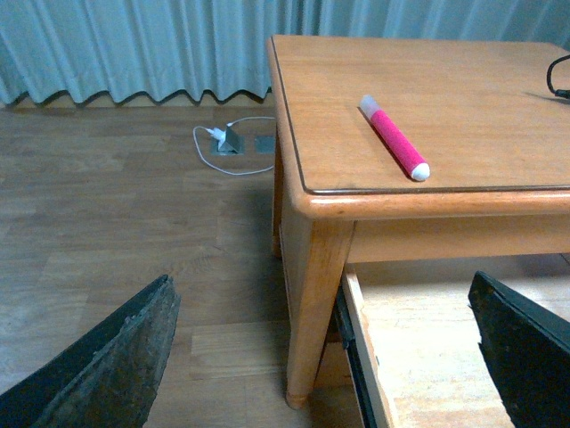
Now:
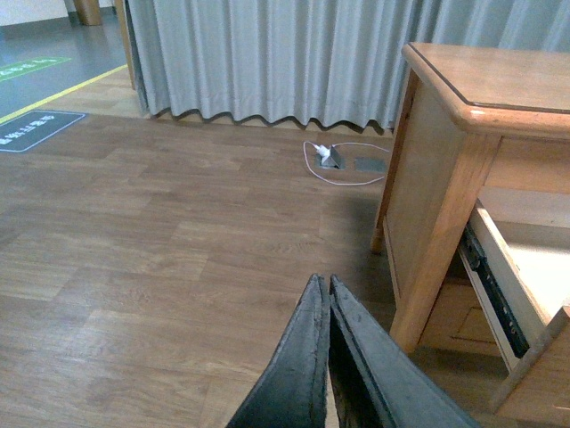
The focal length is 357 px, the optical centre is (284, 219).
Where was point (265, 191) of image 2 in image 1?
[154, 194]
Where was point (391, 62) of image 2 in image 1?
[282, 24]
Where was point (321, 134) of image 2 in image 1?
[218, 108]
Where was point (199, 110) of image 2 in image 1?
[67, 91]
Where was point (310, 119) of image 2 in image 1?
[204, 92]
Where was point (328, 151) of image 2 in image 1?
[223, 133]
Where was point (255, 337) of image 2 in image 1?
hidden
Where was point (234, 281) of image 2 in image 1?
hidden
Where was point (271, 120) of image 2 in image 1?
[157, 98]
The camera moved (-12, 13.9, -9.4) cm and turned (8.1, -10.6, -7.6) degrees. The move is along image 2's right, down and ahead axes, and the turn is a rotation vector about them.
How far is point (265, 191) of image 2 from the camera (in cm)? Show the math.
In image 1: (154, 194)
Lens distortion: small
Without the rotation = (154, 194) rotated by (-8.1, 10.6, 7.6) degrees = (226, 233)
Disparity in y = 233 - 191 = 42 px
Pixels from centre = 233 - 219 = 14 px
Depth = (focal length * move down - pixels from centre * move ahead) / disparity = (357 * 13.9 - 14 * (-9.4)) / 42 = (4962.3 - (-131.6)) / 42 = 5093.9 / 42 = 121.3 cm
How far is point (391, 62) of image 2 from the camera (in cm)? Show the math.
In image 1: (282, 24)
Lens distortion: small
Without the rotation = (282, 24) rotated by (-8.1, 10.6, 7.6) degrees = (368, 87)
Disparity in y = 87 - 62 = 25 px
Pixels from centre = 87 - 219 = -132 px
Depth = (focal length * move down - pixels from centre * move ahead) / disparity = (357 * 13.9 - (-132) * (-9.4)) / 25 = (4962.3 - 1240.8) / 25 = 3721.5 / 25 = 148.9 cm
